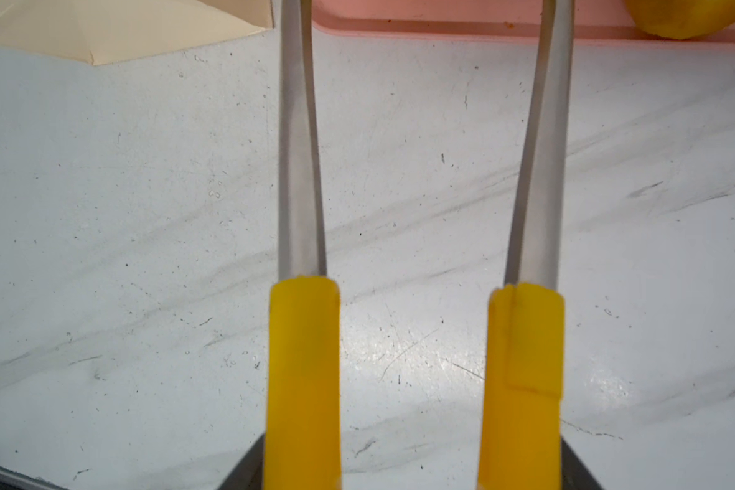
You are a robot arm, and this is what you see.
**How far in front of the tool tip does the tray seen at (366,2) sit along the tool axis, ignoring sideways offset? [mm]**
203mm.

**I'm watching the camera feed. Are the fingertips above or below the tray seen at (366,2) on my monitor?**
Below.

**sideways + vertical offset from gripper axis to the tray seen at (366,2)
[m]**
0.028m to the left; 0.082m up.

